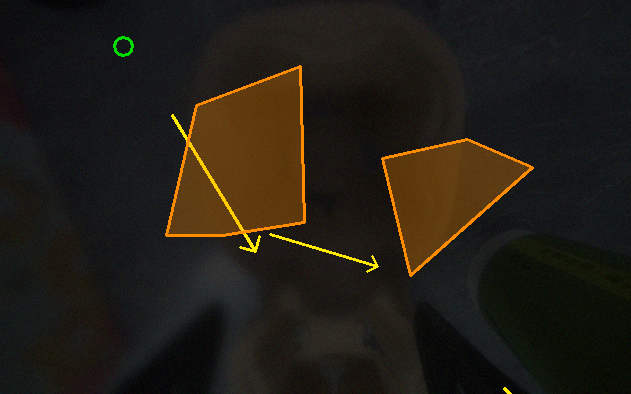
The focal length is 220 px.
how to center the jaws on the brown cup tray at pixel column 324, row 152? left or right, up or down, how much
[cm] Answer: 0.5 centimetres to the right, 4.8 centimetres up.
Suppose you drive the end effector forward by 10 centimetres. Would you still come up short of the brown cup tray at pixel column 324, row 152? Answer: No.
